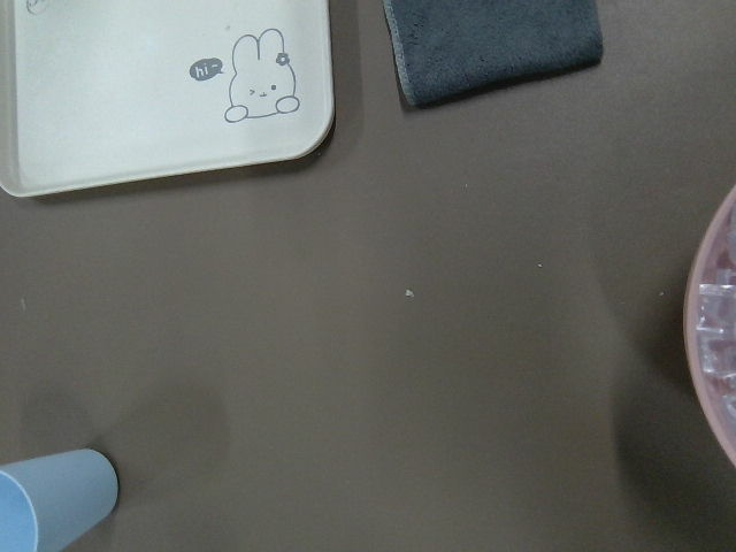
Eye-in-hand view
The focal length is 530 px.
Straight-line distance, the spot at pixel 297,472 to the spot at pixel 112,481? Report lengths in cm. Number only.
15.3
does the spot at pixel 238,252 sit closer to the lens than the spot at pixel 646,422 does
no
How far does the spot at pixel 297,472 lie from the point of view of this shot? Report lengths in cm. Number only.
37.0
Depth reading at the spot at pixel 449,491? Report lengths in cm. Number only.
34.0
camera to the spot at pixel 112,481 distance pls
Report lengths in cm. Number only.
40.7
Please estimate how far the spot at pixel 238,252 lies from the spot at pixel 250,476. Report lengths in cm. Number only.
16.2
